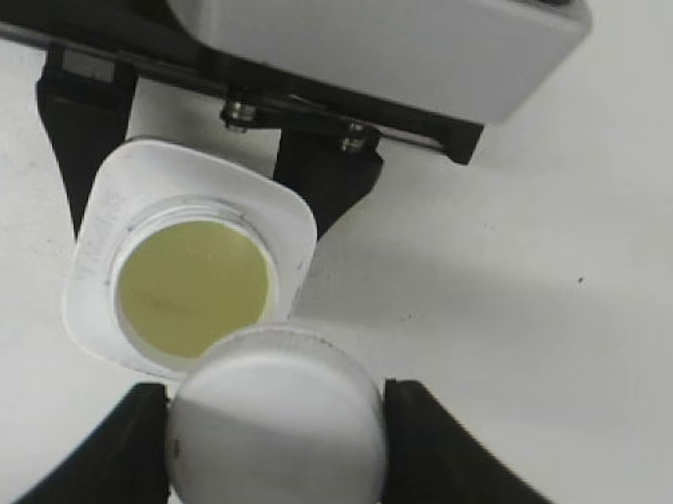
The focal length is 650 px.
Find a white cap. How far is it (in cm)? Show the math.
Pixel: (277, 439)
Opposite edges: (166, 441), (386, 441)
Span in the image = 386 - 166 = 220 px
True span: about 3.7 cm
Distance from the camera = focal length * true span / span in the image = 650 * 3.7 / 220 = 10.9 cm
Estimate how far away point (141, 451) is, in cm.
9.7
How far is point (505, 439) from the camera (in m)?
0.313
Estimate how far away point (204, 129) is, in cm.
25.5
